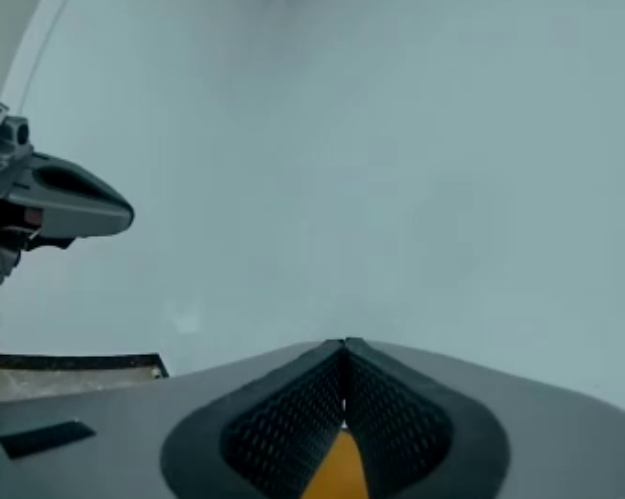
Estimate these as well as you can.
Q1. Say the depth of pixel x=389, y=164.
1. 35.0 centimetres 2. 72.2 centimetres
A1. 2. 72.2 centimetres

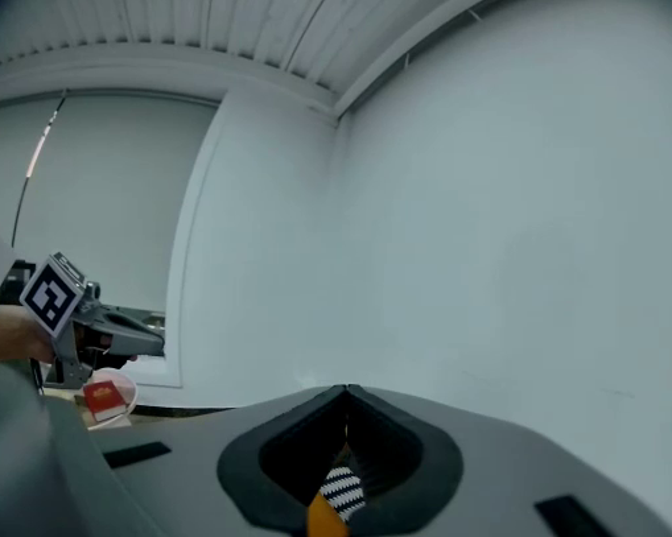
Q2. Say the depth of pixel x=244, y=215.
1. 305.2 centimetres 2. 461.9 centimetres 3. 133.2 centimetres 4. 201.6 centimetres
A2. 3. 133.2 centimetres

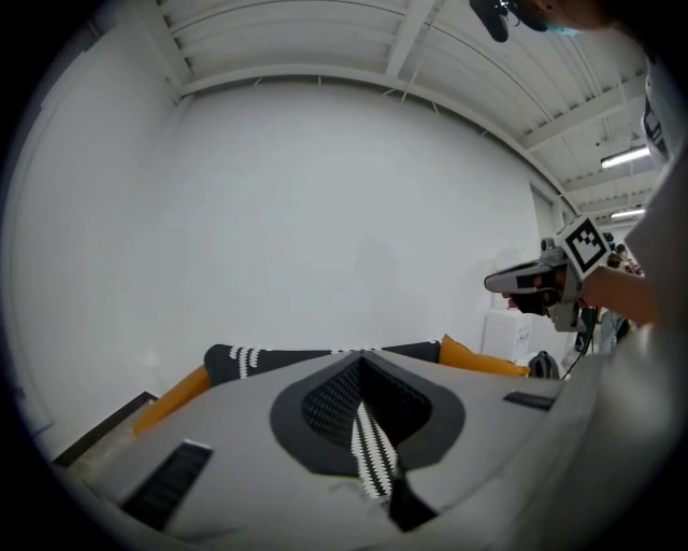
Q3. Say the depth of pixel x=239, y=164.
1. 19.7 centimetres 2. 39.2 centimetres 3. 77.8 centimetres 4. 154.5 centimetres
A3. 3. 77.8 centimetres

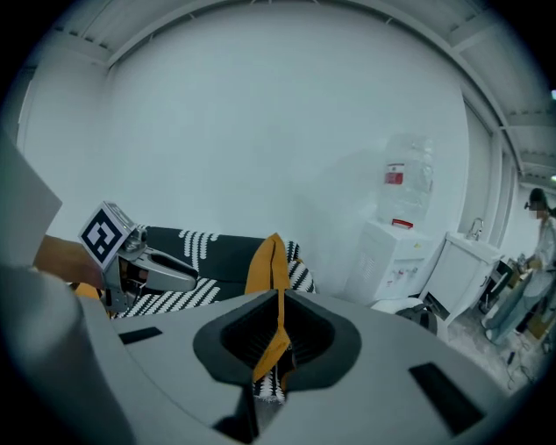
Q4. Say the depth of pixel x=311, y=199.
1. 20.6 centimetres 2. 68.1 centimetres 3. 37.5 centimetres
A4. 2. 68.1 centimetres

